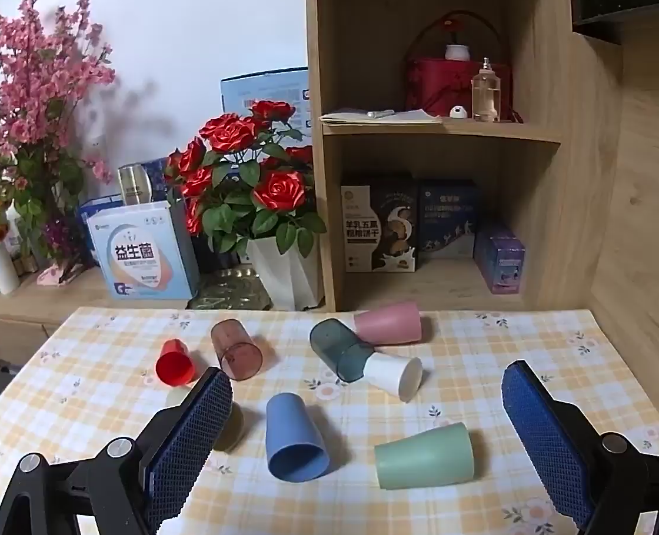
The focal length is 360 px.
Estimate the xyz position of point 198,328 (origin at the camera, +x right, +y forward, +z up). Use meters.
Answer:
(-0.269, 0.704, -0.122)

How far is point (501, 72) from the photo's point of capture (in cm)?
65.5

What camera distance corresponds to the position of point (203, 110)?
3.081ft

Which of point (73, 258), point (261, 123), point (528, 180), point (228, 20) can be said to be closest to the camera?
point (261, 123)

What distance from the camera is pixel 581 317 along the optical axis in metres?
0.615

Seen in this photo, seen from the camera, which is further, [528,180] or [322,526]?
[528,180]

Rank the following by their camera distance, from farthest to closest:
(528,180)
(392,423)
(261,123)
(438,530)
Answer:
(528,180) > (261,123) > (392,423) > (438,530)

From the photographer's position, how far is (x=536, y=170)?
2.066 feet

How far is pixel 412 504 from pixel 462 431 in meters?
0.106

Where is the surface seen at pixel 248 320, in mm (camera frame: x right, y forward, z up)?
(-163, 715, -106)

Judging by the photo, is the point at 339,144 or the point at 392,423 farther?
the point at 339,144

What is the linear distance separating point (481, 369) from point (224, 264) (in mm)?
720

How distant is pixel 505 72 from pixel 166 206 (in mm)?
821

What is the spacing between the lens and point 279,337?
2.172 ft

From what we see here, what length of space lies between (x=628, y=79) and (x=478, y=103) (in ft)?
0.991

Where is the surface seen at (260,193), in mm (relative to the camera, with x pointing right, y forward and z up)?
(-110, 567, 118)

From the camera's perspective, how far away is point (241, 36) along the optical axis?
83.3 centimetres

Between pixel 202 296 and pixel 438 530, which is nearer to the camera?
pixel 438 530

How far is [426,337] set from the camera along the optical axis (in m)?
0.625

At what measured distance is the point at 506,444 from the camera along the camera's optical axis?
0.395 metres

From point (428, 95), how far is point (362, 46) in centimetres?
23.6

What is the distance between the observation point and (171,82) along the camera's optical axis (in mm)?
906

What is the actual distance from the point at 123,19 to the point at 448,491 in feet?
4.578
